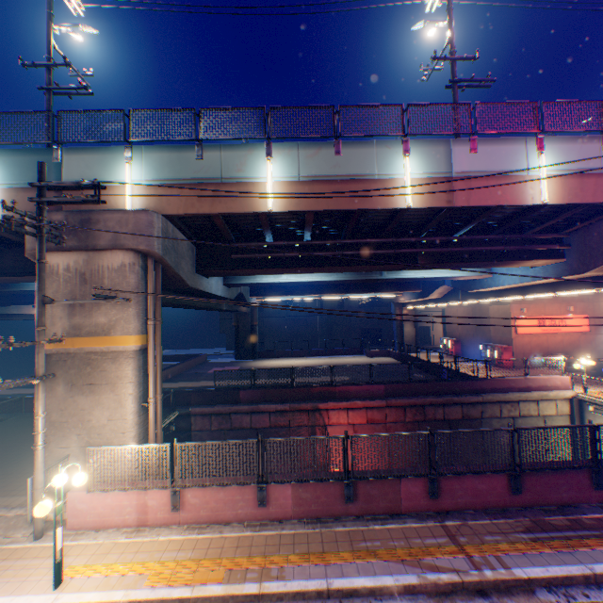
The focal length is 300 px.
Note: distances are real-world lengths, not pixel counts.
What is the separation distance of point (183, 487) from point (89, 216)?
28.9ft

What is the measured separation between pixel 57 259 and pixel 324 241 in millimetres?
10057

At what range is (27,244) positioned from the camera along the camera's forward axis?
9875 mm

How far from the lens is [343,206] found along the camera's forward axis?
10945 mm

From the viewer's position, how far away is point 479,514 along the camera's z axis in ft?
26.5

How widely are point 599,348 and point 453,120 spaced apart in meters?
28.9

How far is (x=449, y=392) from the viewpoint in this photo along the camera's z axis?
755 inches

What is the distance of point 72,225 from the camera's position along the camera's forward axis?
32.3ft

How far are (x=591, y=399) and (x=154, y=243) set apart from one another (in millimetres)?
24669

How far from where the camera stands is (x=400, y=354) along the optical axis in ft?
109

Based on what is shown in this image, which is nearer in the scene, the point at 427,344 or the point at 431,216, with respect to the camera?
the point at 431,216

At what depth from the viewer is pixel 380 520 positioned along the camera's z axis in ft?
26.3

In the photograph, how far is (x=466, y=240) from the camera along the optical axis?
47.6 feet

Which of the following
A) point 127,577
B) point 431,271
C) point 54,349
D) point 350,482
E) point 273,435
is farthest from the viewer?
point 431,271

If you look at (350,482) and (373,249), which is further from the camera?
(373,249)

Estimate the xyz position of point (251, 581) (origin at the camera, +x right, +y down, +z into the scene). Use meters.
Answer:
(-1.06, 5.87, 6.31)

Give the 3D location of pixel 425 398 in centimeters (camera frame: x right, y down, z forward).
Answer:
(771, 601, 1875)

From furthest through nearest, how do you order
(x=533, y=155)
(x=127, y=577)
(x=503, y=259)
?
(x=503, y=259)
(x=533, y=155)
(x=127, y=577)

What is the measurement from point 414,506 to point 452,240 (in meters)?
11.1

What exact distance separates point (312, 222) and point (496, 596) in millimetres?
11419

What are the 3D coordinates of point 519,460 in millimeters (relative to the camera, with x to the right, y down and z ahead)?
(5934, 4319, 8203)

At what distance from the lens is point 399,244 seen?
14422 millimetres

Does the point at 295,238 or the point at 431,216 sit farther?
the point at 295,238
